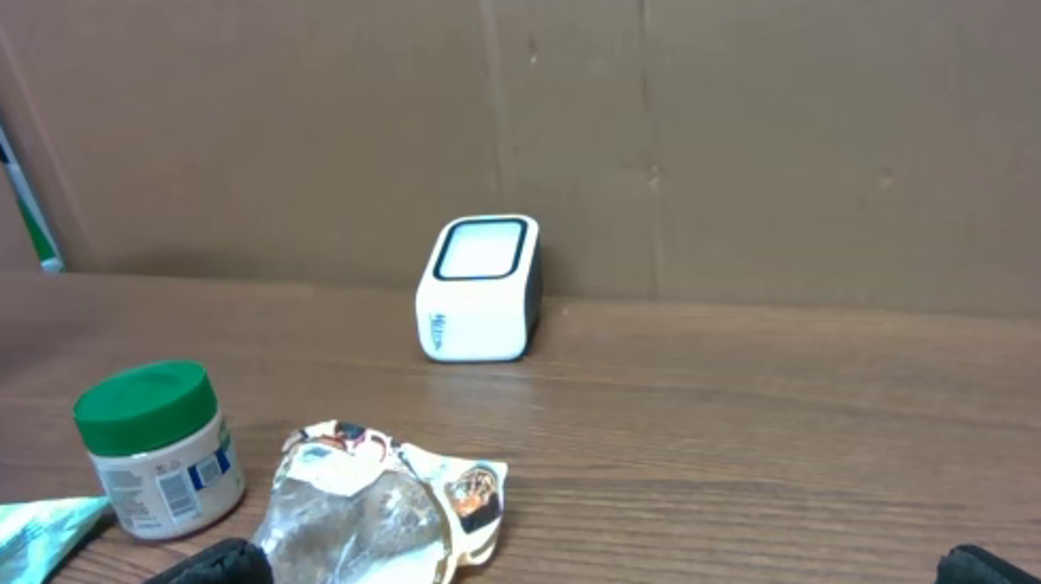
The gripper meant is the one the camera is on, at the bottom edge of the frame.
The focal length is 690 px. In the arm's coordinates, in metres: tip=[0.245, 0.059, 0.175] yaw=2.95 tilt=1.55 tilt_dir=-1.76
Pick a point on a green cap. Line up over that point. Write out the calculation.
Green cap: at (150, 403)
Where the gripper would land: below the image
Offset right in the image ≈ -0.258 m
Offset up in the image ≈ 0.243 m
Image right, in the arm's axes = (cos(yaw), sin(yaw)) = (cos(2.95), sin(2.95)) = (-0.982, 0.190)
Image up, in the arm's axes = (-sin(yaw), cos(yaw)) = (-0.190, -0.982)
Move = offset right · image right + offset up · image up = -0.258 · (-0.982, 0.190) + 0.243 · (-0.190, -0.982) = (0.207, -0.288) m
New position = tip + move = (0.245, 0.059) + (0.207, -0.288) = (0.452, -0.229) m
Distance to move = √(0.207² + (-0.288)²) = 0.355 m
Lined up to begin with (within 0.02 m)? 0.355 ≥ 0.02, so no
